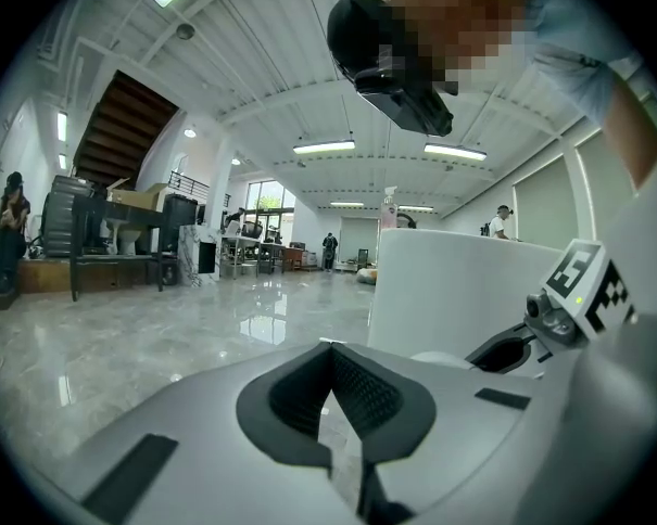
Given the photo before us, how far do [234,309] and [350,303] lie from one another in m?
1.273

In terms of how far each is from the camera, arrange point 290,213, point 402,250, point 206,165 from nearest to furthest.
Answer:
point 402,250 → point 290,213 → point 206,165

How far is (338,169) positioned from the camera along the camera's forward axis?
12.735 ft

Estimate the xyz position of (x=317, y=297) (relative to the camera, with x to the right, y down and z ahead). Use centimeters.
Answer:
(-14.1, 46.2, 211.4)

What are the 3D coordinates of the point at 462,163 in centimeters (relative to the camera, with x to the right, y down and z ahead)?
(293.7, -219.0, 268.8)

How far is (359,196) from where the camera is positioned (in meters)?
4.992

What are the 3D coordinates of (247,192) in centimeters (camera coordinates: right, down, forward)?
(-331.6, -285.4, 600.1)

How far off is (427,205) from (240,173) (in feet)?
23.754

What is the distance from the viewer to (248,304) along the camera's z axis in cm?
148.7

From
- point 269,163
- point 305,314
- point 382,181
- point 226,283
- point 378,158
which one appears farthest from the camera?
point 382,181

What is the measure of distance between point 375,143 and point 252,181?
5.110 m

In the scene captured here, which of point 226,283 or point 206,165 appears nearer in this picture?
point 226,283

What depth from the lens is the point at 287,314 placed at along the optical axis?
138.1 centimetres

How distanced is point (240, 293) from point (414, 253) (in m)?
2.050

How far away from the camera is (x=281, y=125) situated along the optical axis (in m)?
2.435

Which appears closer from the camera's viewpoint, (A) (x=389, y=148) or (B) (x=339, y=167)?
(A) (x=389, y=148)

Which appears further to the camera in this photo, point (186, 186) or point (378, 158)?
point (186, 186)

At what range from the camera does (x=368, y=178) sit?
162.74 inches

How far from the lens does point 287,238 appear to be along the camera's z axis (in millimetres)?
5575

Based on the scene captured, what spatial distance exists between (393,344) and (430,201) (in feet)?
18.641

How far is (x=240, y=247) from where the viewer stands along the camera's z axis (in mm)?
3102

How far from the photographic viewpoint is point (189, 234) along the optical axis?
5.851 ft

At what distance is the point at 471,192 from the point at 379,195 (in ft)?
9.160
